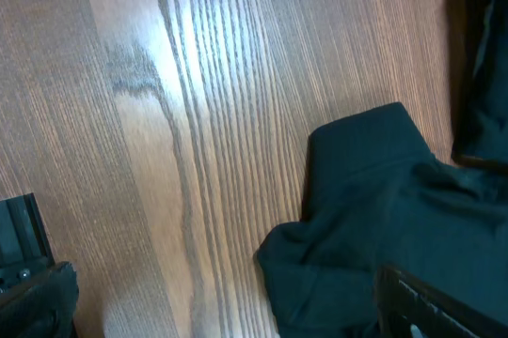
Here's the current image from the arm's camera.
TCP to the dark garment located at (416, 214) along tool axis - 0.204 m
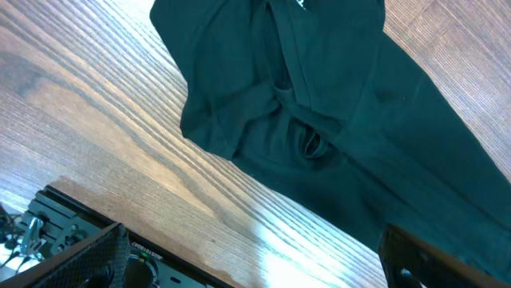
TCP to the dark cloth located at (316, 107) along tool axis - 0.189 m
